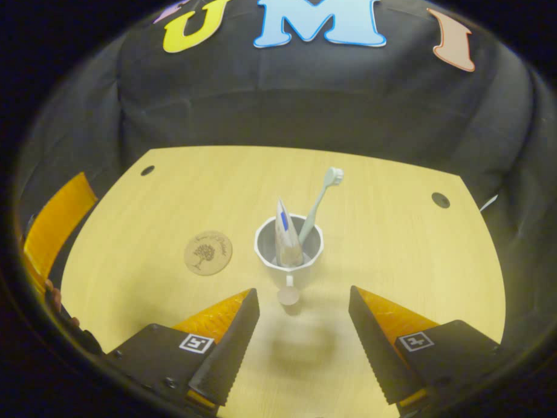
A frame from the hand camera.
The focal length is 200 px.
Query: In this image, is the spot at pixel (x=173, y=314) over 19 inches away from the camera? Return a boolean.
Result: false
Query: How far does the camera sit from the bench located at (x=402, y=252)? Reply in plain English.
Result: I'd say 10.6 inches.
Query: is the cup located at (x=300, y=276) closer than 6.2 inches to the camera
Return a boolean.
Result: false
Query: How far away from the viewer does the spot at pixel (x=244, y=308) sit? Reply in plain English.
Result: Roughly 4.5 inches.
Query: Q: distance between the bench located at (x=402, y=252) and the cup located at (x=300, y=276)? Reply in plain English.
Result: About 7.6 inches, straight-line.
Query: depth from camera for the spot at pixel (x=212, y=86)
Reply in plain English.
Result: Estimated at 19.1 inches.
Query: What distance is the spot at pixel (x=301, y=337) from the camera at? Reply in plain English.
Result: The spot at pixel (x=301, y=337) sits about 7.9 inches away.
